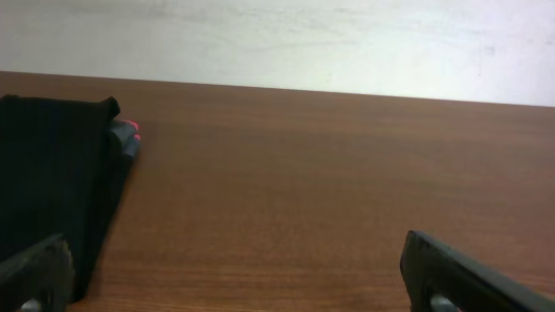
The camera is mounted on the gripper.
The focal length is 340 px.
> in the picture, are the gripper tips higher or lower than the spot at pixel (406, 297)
Higher.
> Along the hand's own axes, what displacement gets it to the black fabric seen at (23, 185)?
Left by 20.0 centimetres, down by 11.1 centimetres, forward by 18.6 centimetres.
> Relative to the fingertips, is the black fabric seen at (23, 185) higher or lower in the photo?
Higher.
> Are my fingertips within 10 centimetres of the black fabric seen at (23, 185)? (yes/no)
No.
